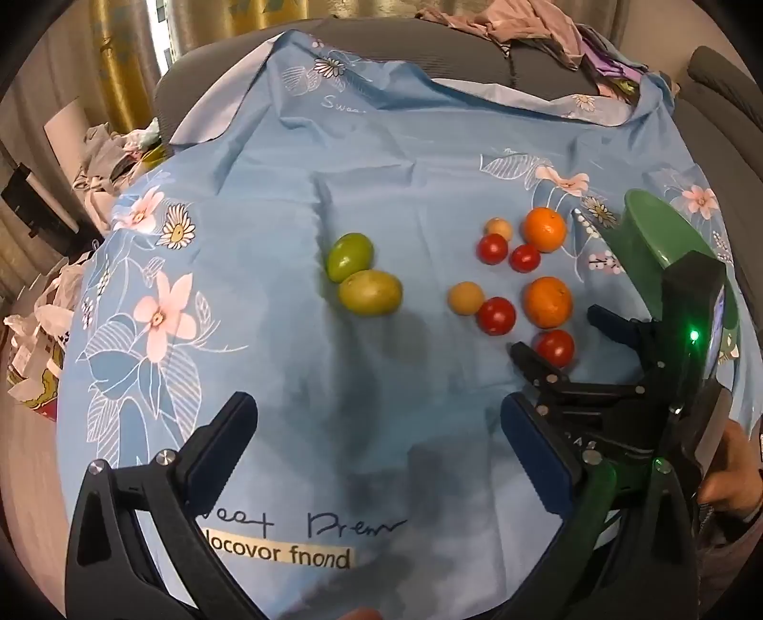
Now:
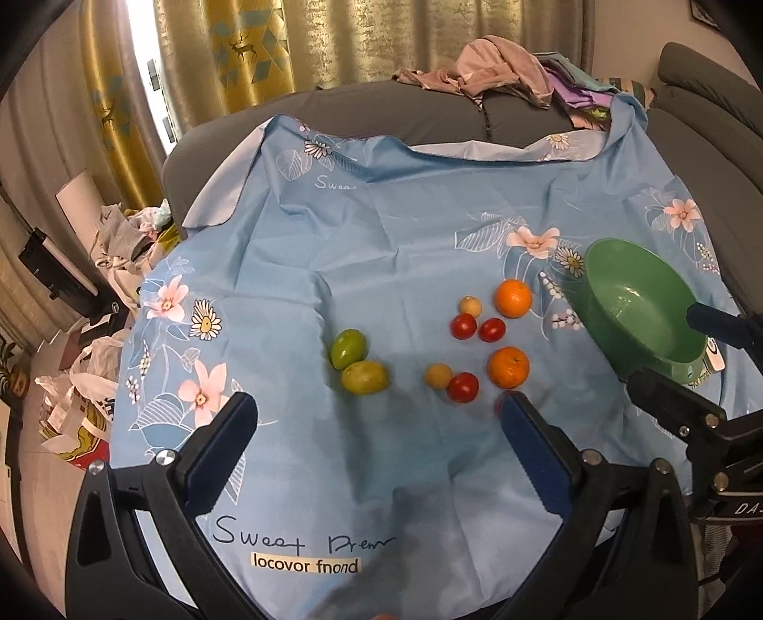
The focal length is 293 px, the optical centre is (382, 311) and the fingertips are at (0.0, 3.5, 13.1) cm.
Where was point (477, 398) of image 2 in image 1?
[513, 331]
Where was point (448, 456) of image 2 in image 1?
[484, 402]
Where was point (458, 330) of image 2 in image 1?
[485, 252]
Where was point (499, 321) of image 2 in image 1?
[533, 250]
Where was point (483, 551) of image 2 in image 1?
[516, 535]
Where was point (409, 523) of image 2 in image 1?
[426, 500]
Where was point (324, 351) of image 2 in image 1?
[319, 255]
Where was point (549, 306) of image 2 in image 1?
[584, 245]
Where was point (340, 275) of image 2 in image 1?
[345, 181]
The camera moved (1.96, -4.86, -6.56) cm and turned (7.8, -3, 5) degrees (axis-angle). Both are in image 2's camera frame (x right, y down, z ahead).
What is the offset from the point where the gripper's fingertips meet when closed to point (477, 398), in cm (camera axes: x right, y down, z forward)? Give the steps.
Match in image 1: (513, 331)
Lens distortion: small
Without the rotation = (513, 331) rotated by (-7.8, 3, -5) degrees = (537, 360)
Disparity in x = 537 - 477 = 60 px
Pixels from centre = 537 - 382 = 155 px
Depth = (focal length * move right - pixels from centre * move ahead) / disparity = (293 * 1.96 - 155 * (-6.56)) / 60 = (574.28 - (-1016.8)) / 60 = 1591.08 / 60 = 26.5 cm
Right of the camera: about 9.2 cm
Down from the camera: about 8.4 cm
Offset = (right, down, depth) - fingertips = (9.2, 8.4, 26.5) - (0.0, 3.5, 13.1) = (9.2, 4.9, 13.4) cm
If I closed now, would that point be between the fingertips? no
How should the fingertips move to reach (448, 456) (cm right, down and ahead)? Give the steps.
Match in image 1: (484, 402)
Lens distortion: significant, but it mostly cancels in the depth
Without the rotation = (484, 402) rotated by (-7.8, 3, -5) degrees = (517, 440)
Disparity in x = 517 - 448 = 69 px
Pixels from centre = 517 - 382 = 135 px
Depth = (focal length * move right - pixels from centre * move ahead) / disparity = (293 * 1.96 - 135 * (-6.56)) / 69 = (574.28 - (-885.6)) / 69 = 1459.88 / 69 = 21.2 cm
Right of the camera: about 5.4 cm
Down from the camera: about 11.7 cm
Offset = (right, down, depth) - fingertips = (5.4, 11.7, 21.2) - (0.0, 3.5, 13.1) = (5.4, 8.2, 8.1) cm
If I closed now, would that point be between the fingertips? no
